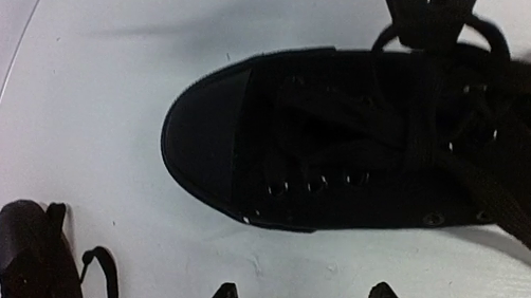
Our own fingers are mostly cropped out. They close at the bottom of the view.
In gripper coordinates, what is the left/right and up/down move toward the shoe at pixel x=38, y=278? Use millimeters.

You'd move 187 millimeters left and 94 millimeters down.

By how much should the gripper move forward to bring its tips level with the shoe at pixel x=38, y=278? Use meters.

0.053 meters from the fingertips.

